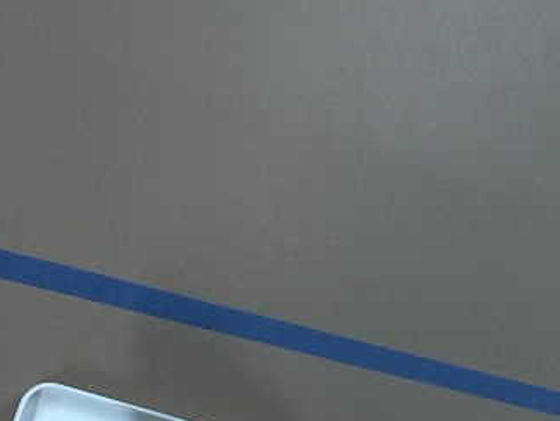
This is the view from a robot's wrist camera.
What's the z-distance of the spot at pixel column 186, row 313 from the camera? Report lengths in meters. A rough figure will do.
0.29 meters
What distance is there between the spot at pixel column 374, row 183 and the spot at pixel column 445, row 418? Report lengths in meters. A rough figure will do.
0.10 meters
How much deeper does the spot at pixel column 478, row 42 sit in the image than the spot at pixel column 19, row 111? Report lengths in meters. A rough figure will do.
0.08 meters
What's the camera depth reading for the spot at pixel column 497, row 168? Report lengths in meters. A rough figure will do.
0.36 meters
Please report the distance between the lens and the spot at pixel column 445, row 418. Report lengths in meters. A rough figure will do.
0.33 meters
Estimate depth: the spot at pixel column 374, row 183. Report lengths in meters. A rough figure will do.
0.33 meters
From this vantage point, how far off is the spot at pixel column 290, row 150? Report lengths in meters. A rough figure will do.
0.32 meters
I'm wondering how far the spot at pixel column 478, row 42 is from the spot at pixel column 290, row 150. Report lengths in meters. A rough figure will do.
0.10 meters
